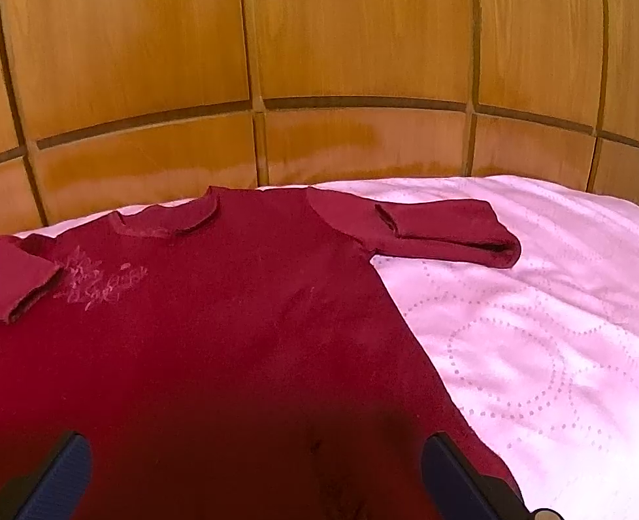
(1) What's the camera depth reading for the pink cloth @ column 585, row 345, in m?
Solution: 0.305 m
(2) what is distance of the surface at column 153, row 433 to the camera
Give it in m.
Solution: 0.222 m
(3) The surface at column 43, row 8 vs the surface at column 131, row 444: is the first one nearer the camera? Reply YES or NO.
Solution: NO
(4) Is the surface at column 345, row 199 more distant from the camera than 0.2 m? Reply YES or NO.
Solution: YES
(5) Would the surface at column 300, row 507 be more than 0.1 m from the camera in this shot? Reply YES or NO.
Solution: YES
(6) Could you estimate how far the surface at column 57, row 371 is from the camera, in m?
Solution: 0.265 m
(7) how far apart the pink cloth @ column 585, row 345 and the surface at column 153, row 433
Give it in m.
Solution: 0.361 m
